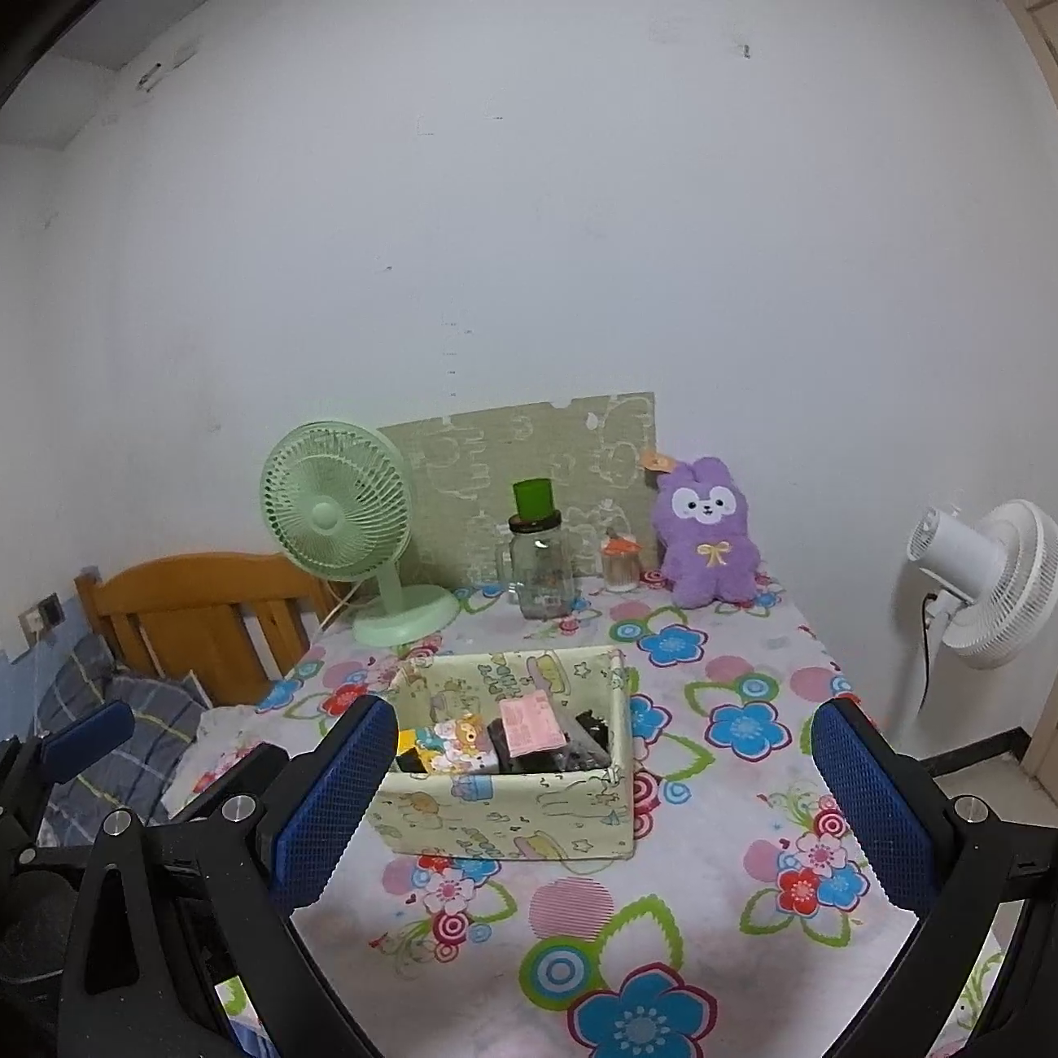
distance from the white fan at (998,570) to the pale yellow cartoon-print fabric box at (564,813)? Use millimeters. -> 726 millimeters.
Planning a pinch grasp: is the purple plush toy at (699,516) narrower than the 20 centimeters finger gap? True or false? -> True.
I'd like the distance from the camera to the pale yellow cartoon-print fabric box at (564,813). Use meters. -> 0.295 meters.
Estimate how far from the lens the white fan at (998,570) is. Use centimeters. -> 60.5 centimeters.
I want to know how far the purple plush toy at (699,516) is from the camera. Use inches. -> 26.8 inches.
